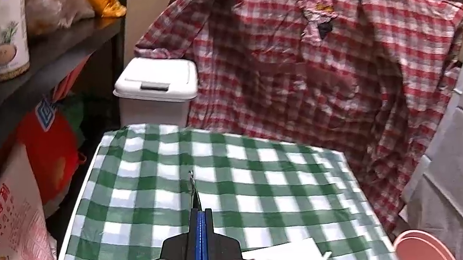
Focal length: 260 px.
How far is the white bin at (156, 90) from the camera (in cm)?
59.4
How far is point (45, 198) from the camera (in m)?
0.437
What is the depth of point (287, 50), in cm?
65.5
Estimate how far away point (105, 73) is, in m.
0.727
